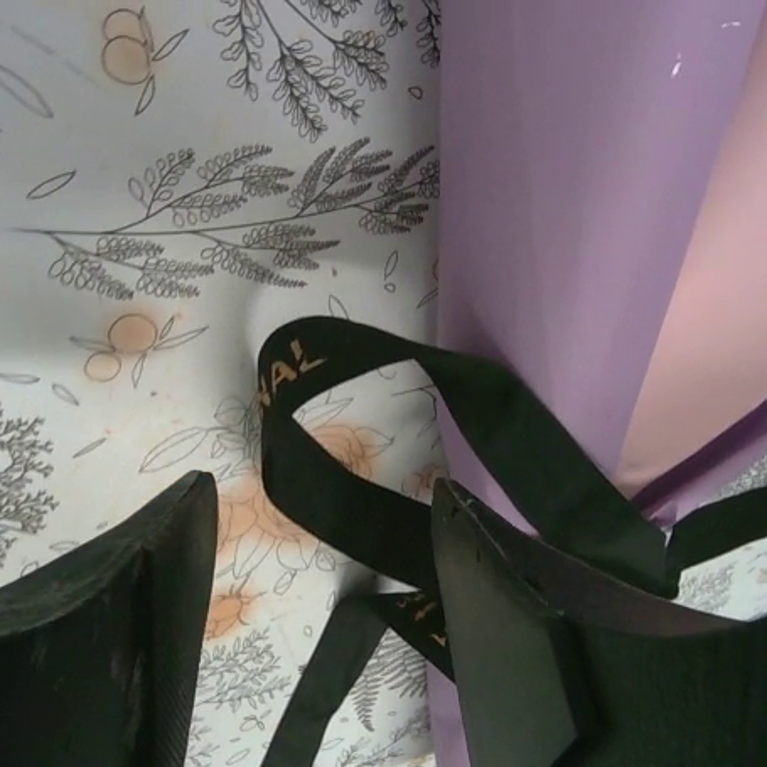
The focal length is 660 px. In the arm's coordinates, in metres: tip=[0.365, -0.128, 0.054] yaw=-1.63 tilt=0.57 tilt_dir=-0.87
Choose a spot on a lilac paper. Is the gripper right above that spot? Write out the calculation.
Lilac paper: at (587, 110)
Going straight down, the gripper lands at: (279, 432)
Gap right in the image ≈ 0.046 m
Gap up in the image ≈ 0.077 m
Image right, in the arm's axes = (cos(yaw), sin(yaw)) = (cos(-1.63), sin(-1.63)) = (-0.059, -0.998)
Image up, in the arm's axes = (-sin(yaw), cos(yaw)) = (0.998, -0.059)
Move = gap right · image right + gap up · image up = 0.046 · (-0.059, -0.998) + 0.077 · (0.998, -0.059) = (0.074, -0.050) m
Target = tip + move = (0.365, -0.128) + (0.074, -0.050) = (0.439, -0.178) m
Length of the move = √(0.074² + (-0.050)²) = 0.089 m
Lined up (within 0.02 m)? 0.089 ≥ 0.02, so no
